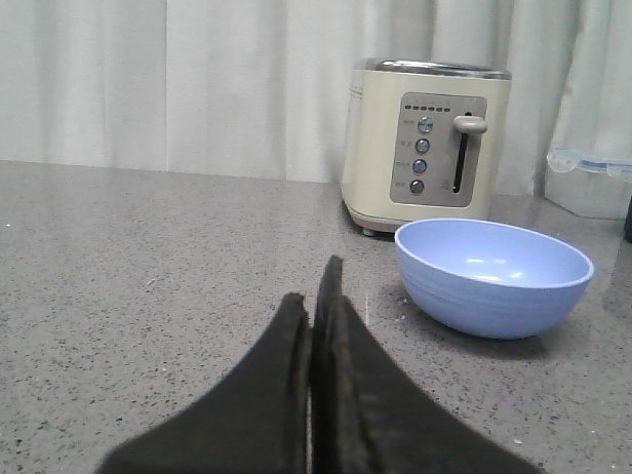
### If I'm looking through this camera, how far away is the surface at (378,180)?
approx. 50.6 cm

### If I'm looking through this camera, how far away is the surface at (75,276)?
approx. 40.3 cm

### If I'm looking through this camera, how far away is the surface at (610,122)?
approx. 76.0 cm

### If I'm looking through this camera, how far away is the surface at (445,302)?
approx. 32.2 cm

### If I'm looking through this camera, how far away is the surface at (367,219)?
approx. 52.2 cm

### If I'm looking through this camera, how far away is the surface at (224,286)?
approx. 40.2 cm

